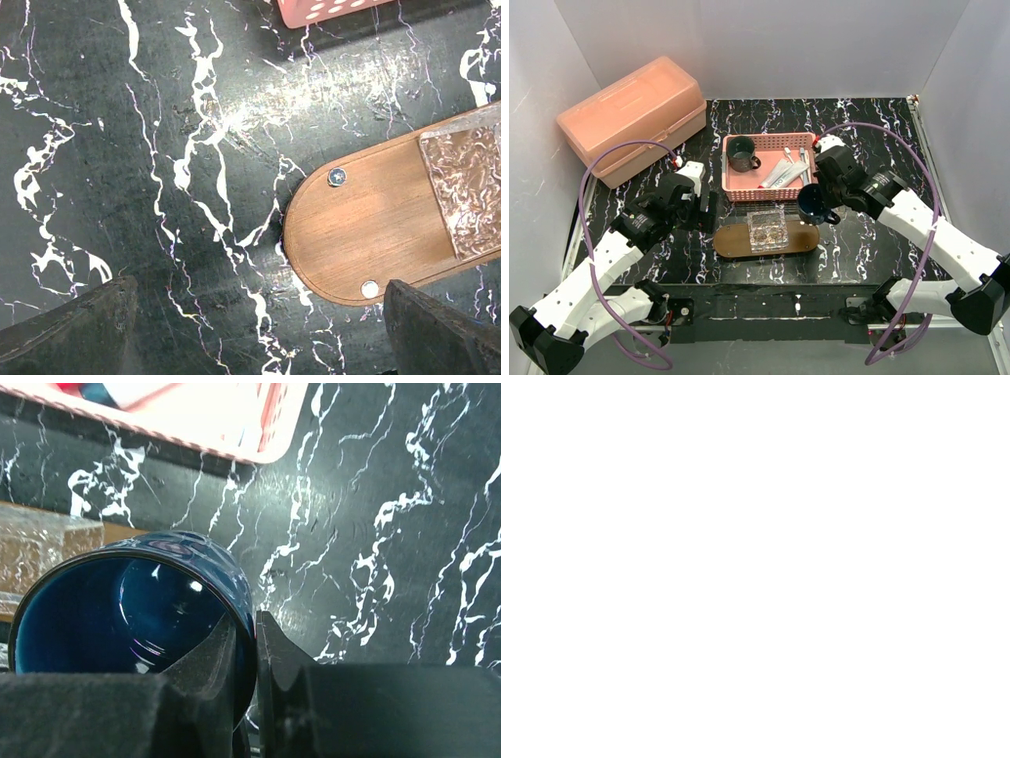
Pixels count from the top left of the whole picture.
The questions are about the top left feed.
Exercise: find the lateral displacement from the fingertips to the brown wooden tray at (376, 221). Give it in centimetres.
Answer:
7.6 centimetres to the right
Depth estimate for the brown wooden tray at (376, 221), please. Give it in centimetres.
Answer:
27.7 centimetres
